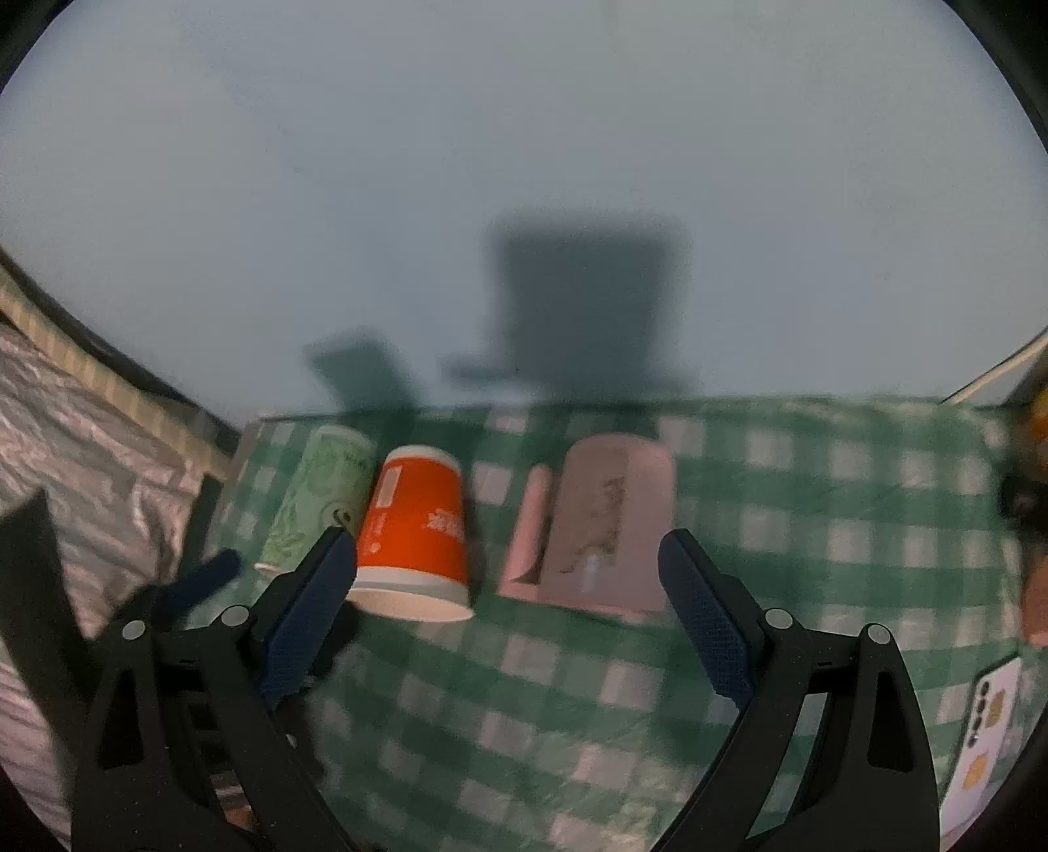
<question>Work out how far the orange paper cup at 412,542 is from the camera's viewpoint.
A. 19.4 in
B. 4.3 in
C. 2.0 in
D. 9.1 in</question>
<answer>D. 9.1 in</answer>
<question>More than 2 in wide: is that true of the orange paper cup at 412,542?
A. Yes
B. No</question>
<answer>A. Yes</answer>
